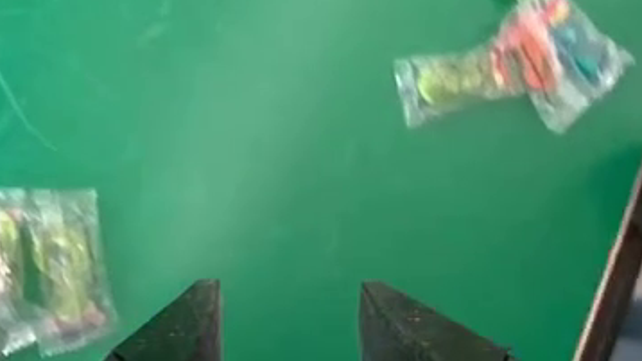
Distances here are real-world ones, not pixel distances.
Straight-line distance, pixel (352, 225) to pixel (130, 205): 4.7 in.
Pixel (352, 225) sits 12.6 in from the camera.
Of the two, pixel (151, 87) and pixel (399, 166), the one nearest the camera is pixel (151, 87).
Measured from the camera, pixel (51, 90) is 10.6 in away.
